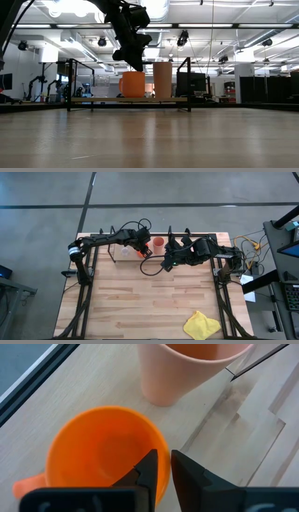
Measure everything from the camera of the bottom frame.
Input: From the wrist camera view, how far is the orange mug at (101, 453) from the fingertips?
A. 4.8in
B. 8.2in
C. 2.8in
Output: C
